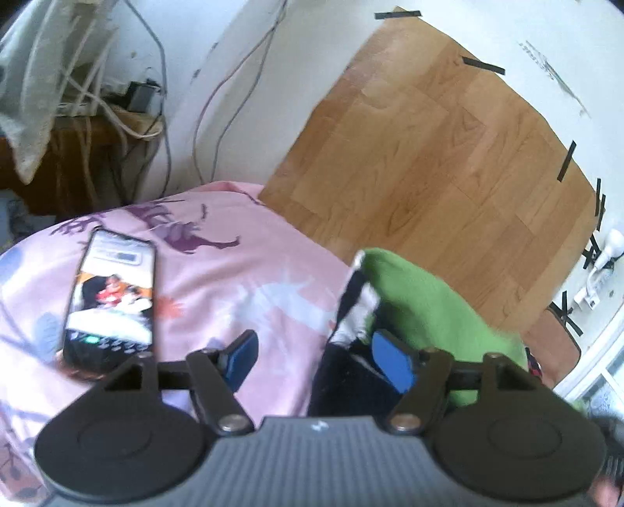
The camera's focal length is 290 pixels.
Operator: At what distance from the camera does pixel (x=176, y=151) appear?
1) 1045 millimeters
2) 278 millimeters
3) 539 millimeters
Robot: 3
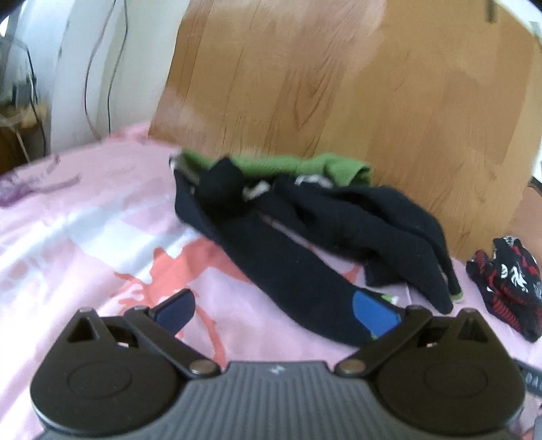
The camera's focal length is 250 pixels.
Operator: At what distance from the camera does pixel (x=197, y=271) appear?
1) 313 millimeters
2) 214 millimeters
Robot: 2
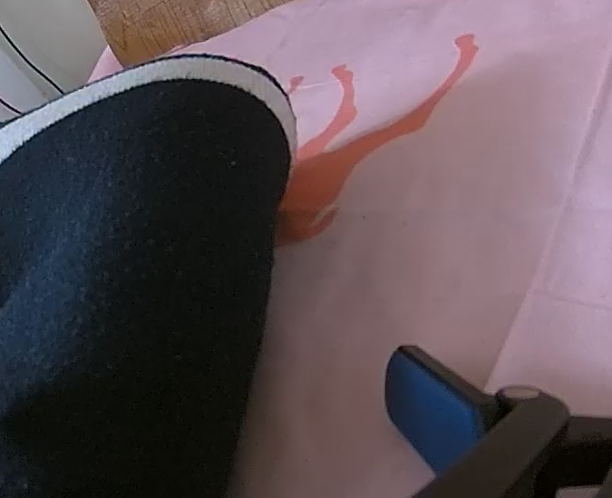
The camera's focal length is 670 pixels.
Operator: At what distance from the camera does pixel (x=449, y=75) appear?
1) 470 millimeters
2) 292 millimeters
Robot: 2
